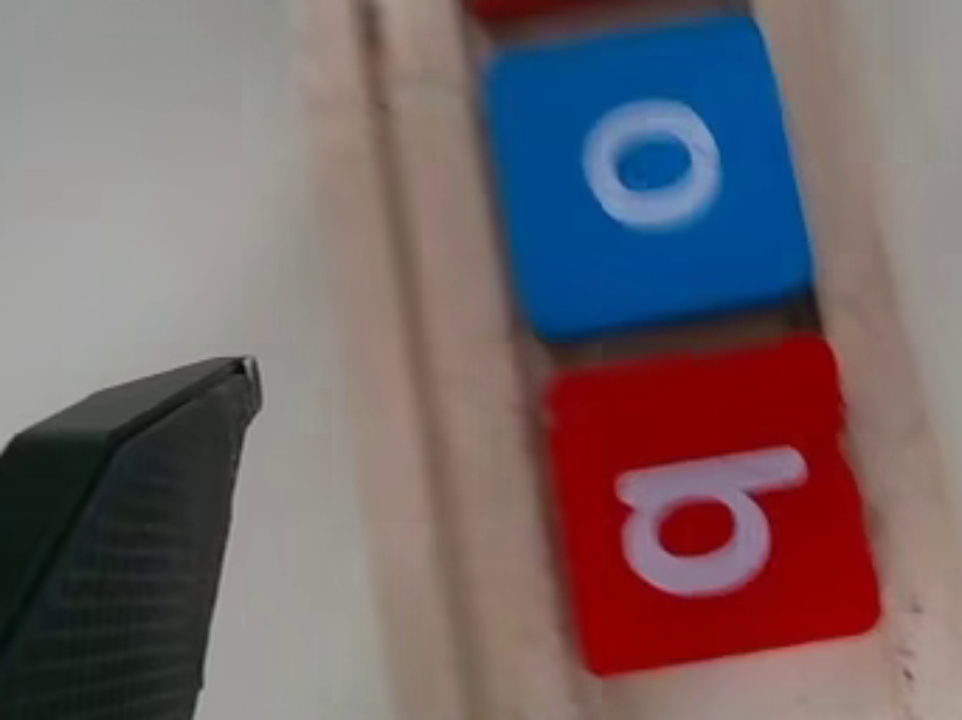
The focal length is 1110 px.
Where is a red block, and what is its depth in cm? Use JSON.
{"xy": [710, 516], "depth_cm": 10.6}
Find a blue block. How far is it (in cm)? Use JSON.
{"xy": [637, 142], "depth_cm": 11.2}
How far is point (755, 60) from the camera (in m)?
0.11
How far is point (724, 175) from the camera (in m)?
0.11
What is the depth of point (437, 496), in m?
0.11
